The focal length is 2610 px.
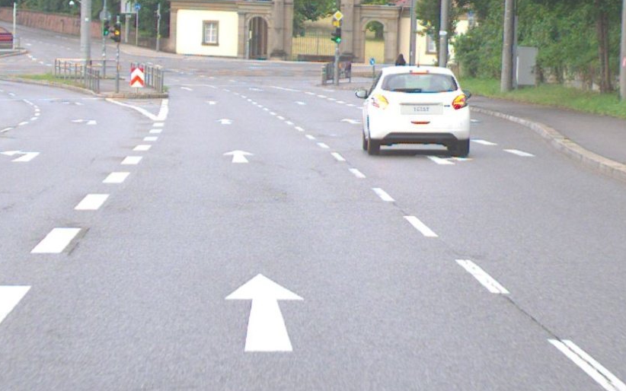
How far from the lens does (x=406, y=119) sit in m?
41.7

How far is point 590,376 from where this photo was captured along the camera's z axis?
513 inches

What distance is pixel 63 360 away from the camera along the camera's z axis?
525 inches

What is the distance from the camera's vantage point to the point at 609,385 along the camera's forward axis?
41.9ft

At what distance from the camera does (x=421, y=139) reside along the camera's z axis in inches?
1640
